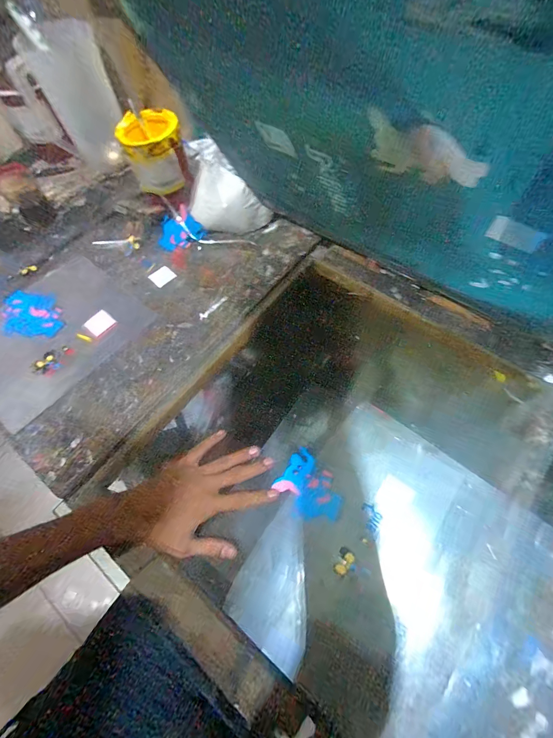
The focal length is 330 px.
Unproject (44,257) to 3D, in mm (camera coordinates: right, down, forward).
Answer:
(-458, -219, 643)

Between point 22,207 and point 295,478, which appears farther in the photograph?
point 22,207

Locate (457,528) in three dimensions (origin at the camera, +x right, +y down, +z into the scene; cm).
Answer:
(22.1, 19.4, 39.7)

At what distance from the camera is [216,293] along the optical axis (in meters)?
0.577

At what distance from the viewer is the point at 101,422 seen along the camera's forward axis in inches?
18.82

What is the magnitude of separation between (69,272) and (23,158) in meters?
0.347

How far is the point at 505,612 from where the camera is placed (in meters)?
0.365

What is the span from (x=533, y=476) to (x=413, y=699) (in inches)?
11.58

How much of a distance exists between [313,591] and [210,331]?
1.286 feet

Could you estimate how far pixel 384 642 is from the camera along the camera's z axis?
14.07 inches

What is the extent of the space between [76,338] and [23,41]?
551mm

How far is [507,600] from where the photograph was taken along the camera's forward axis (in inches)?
14.57

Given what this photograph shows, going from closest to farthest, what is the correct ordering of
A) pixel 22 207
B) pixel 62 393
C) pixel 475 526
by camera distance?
1. pixel 475 526
2. pixel 62 393
3. pixel 22 207

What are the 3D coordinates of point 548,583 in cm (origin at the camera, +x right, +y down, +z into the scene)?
(31.1, 24.6, 37.3)

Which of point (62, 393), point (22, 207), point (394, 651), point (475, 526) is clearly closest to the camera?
point (394, 651)

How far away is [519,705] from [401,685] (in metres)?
0.115

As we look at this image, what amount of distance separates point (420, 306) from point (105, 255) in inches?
23.27

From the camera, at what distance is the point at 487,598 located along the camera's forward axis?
14.64 inches

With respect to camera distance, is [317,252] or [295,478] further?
[317,252]

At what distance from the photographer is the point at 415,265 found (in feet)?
1.812

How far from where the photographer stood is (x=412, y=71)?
42.3 centimetres

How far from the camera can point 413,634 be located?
36.0 centimetres

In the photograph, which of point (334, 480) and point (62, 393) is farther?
point (62, 393)
